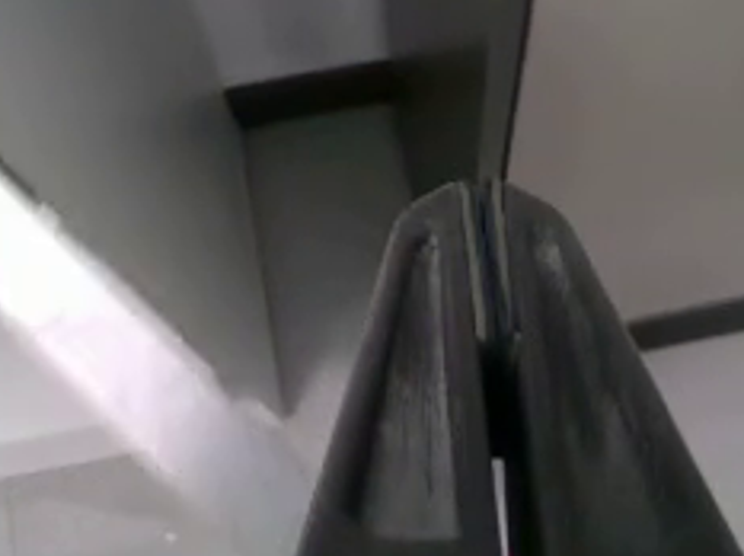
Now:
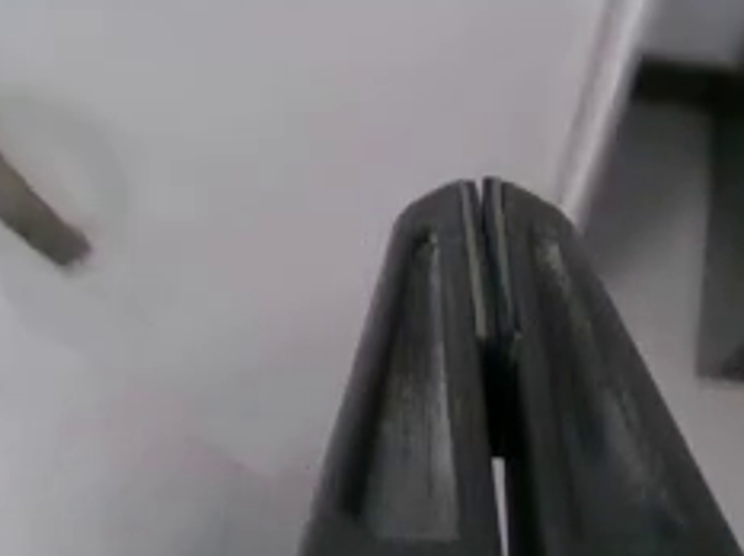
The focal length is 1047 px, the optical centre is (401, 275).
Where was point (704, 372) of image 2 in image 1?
hidden
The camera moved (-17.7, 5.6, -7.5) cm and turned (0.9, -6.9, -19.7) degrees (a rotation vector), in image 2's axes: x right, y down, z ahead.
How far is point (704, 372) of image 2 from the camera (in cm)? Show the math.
In image 1: hidden, so can't triangulate
Depth by eye ≈ 100.3 cm
